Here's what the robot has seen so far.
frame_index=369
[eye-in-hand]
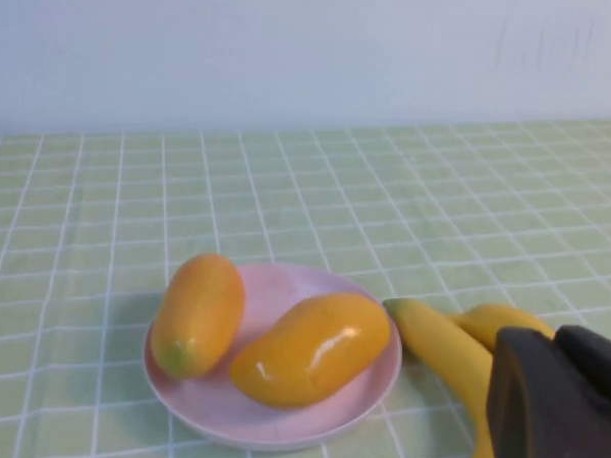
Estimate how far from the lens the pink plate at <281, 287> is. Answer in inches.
Maybe 20.7 in.
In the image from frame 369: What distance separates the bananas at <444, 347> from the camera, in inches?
About 17.1 in.
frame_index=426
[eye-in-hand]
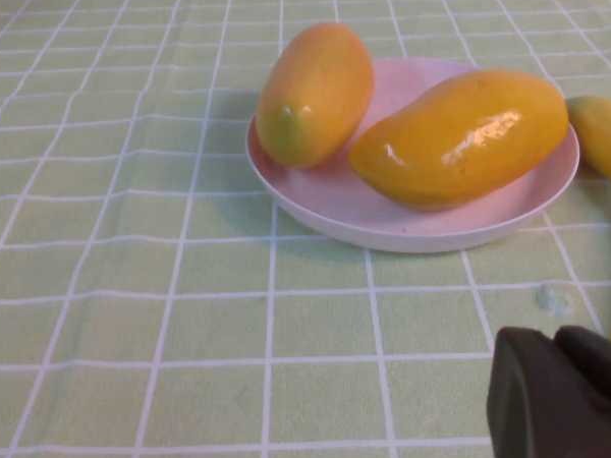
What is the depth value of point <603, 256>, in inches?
It's about 11.8 in away.
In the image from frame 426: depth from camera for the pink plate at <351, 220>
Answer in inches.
12.9 in or so.
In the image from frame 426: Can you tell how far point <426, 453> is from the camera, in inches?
I'd estimate 8.9 in.
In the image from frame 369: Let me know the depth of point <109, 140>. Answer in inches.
Roughly 30.5 in from the viewpoint.
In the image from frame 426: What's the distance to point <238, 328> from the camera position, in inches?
Estimated at 10.9 in.
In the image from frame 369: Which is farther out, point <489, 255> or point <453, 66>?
point <453, 66>
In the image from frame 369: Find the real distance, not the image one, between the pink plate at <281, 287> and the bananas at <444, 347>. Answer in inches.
That's roughly 6.1 in.
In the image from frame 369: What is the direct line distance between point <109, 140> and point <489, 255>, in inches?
That's roughly 18.9 in.
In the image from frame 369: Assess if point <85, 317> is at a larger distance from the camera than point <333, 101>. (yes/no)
no
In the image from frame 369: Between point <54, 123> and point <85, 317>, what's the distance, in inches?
About 14.6 in.
